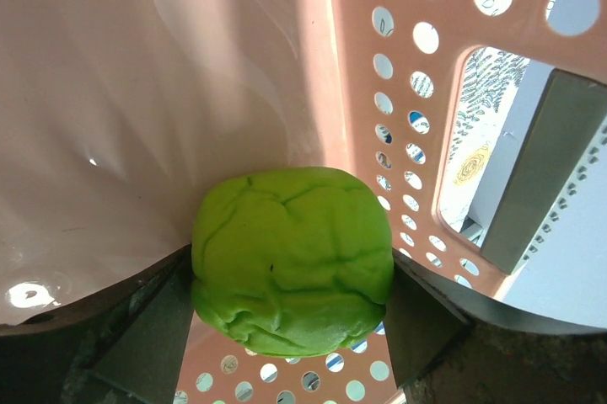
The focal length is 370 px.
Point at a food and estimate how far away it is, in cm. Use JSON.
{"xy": [292, 257], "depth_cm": 10.3}
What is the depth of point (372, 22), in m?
0.110
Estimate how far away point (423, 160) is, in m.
0.131
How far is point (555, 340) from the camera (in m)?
0.046
